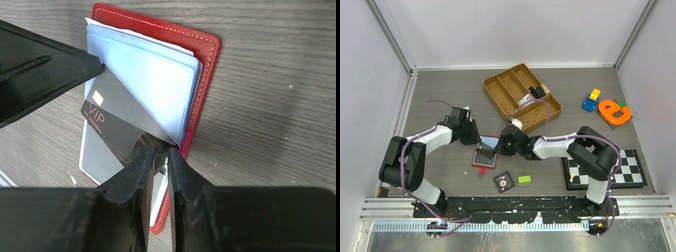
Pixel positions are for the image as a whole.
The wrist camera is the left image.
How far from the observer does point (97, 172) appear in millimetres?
208

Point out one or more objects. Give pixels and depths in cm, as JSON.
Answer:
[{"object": "black card", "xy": [114, 134], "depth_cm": 18.1}, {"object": "red card holder", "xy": [207, 57], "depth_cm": 12.7}]

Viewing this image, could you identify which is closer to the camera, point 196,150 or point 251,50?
point 251,50

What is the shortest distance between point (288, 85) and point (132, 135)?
107mm

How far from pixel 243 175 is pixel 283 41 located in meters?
0.075

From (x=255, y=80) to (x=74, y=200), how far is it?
10.8cm

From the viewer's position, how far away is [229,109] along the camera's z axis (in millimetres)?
129

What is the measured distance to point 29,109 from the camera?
13.7cm

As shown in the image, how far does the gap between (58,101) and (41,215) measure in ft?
0.761

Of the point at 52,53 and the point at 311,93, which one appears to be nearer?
the point at 311,93

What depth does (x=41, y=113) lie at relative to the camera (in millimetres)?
268

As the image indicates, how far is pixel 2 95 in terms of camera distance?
0.427 feet

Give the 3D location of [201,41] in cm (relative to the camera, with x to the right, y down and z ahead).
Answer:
(1.9, -4.7, 12.7)

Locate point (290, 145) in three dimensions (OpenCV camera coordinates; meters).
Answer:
(0.062, 0.010, 0.115)

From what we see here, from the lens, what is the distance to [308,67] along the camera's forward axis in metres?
0.102

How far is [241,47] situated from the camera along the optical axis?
117 mm

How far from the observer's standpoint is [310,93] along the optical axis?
0.104 metres
